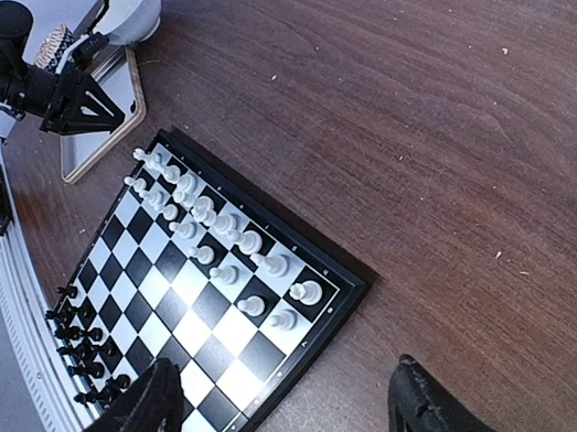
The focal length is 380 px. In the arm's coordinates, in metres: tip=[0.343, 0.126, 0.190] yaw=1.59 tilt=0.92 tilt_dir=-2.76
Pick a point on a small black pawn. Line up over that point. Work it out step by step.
Small black pawn: pixel (66, 290)
Going straight down, the gripper lands at: (389, 346)
Gap right in the image ≈ -0.349 m
Gap up in the image ≈ 0.049 m
Image right, in the arm's axes = (cos(yaw), sin(yaw)) = (cos(1.59), sin(1.59)) = (-0.019, 1.000)
Image up, in the arm's axes = (-sin(yaw), cos(yaw)) = (-1.000, -0.019)
Move = gap right · image right + gap up · image up = -0.349 · (-0.019, 1.000) + 0.049 · (-1.000, -0.019) = (-0.042, -0.350) m
Goal = tip + move = (0.343, 0.126) + (-0.042, -0.350) = (0.301, -0.224) m
Length of the move = √((-0.042)² + (-0.350)²) = 0.353 m
Lined up before the move (within 0.02 m)? 0.353 ≥ 0.02, so no
